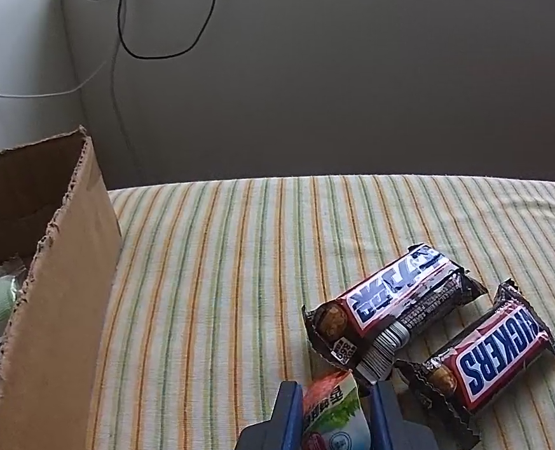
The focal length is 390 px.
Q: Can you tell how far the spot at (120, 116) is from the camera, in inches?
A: 23.6 inches or so.
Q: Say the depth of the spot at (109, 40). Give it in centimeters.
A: Around 52.2 centimeters.
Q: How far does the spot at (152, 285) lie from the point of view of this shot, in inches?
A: I'd estimate 7.0 inches.
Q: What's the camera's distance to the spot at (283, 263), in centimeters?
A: About 18.3 centimeters.
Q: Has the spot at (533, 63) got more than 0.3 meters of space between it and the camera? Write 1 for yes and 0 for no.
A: 1
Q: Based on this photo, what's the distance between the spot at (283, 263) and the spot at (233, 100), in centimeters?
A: About 46.8 centimeters.
